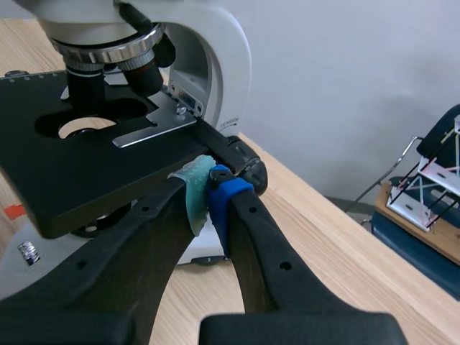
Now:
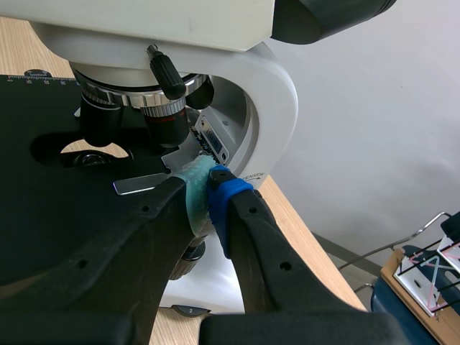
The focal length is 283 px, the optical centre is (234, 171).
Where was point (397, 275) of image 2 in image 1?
[389, 204]
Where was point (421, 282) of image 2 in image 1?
[411, 204]
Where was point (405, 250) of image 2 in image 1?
[392, 181]
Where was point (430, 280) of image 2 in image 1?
[419, 200]
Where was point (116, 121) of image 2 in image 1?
[98, 85]
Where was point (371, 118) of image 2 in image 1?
[329, 68]
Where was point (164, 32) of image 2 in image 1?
out of view
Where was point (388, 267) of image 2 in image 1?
[380, 200]
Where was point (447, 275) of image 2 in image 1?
[433, 193]
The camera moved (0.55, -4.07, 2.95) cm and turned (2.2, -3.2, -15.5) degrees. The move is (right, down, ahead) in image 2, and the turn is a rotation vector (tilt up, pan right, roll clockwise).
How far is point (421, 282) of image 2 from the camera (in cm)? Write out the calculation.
Match in image 1: (411, 204)
Lens distortion: small
Corrected for the turn = (411, 204) rotated by (-2.2, 3.2, 15.5) degrees = (418, 267)
Disparity in y = 267 - 282 = -15 px
Pixels from centre = 267 - 171 = 96 px
Depth = (focal length * move down - pixels from centre * move ahead) / disparity = (283 * (-4.07) - 96 * 2.95) / (-15) = (-1151.81 - 283.2) / (-15) = -1435.01 / (-15) = 95.7 cm
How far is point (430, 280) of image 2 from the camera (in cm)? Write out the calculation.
Match in image 1: (419, 200)
Lens distortion: small
Corrected for the turn = (419, 200) rotated by (-2.2, 3.2, 15.5) degrees = (427, 265)
Disparity in y = 265 - 280 = -15 px
Pixels from centre = 265 - 171 = 94 px
Depth = (focal length * move down - pixels from centre * move ahead) / disparity = (283 * (-4.07) - 94 * 2.95) / (-15) = (-1151.81 - 277.3) / (-15) = -1429.11 / (-15) = 95.3 cm
